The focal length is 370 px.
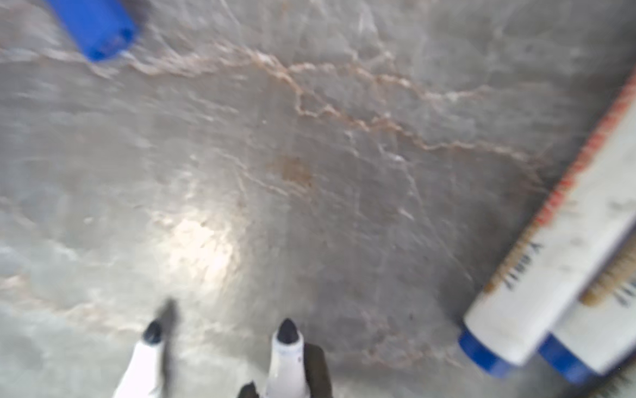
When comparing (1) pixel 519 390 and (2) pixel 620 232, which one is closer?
(2) pixel 620 232

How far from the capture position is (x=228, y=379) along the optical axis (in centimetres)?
10.6

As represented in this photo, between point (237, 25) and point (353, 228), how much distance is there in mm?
53

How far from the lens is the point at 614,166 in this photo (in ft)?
0.253

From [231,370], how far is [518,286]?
0.254 feet

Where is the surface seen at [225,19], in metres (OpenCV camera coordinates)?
(-0.021, -0.038, 0.081)

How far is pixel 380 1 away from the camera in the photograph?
0.080 meters

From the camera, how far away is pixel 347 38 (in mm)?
82

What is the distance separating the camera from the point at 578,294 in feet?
0.292

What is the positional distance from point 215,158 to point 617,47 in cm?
8.9

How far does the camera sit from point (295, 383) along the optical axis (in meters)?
0.080

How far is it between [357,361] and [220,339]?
0.127 feet

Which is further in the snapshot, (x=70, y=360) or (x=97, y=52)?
(x=70, y=360)

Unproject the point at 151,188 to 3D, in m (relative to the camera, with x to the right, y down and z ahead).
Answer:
(-0.044, -0.003, 0.092)

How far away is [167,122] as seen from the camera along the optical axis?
0.087m

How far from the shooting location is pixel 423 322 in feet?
0.327

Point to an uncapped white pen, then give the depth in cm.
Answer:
[284, 362], 8.0 cm
